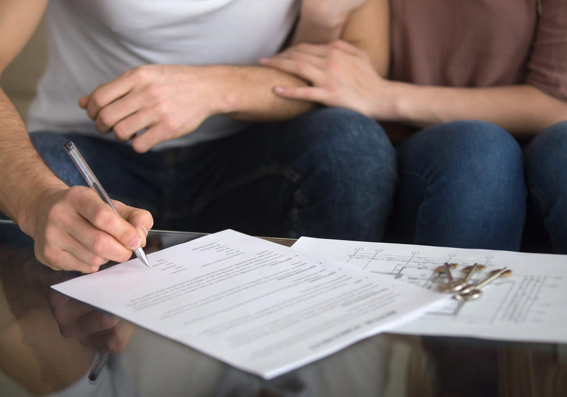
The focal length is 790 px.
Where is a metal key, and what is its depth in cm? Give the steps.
Location: (485, 281)
Edges: (460, 292), (508, 269)
Size in pixels = √((508 - 460)² + (292 - 269)²) = 53 px
Real size ≈ 4.7 cm
Depth = focal length × real size / size in pixels = 790 × 4.7 / 53 = 70.1 cm
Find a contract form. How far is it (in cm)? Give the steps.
Location: (250, 300)
Edges: (52, 286), (443, 300)
Size in pixels = √((443 - 52)² + (300 - 286)²) = 391 px
Real size ≈ 33.5 cm
Depth = focal length × real size / size in pixels = 790 × 33.5 / 391 = 67.7 cm
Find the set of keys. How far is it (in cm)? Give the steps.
Location: (464, 283)
Edges: (439, 286), (511, 273)
Size in pixels = √((511 - 439)² + (286 - 273)²) = 73 px
Real size ≈ 6.3 cm
Depth = focal length × real size / size in pixels = 790 × 6.3 / 73 = 68.2 cm
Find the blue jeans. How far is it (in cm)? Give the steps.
Location: (252, 178)
Edges: (48, 164), (397, 181)
Size in pixels = √((397 - 48)² + (181 - 164)²) = 349 px
Real size ≈ 50.1 cm
Depth = focal length × real size / size in pixels = 790 × 50.1 / 349 = 113.4 cm
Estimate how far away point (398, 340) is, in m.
0.62
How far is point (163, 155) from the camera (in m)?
1.26
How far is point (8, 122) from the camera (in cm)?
99.5
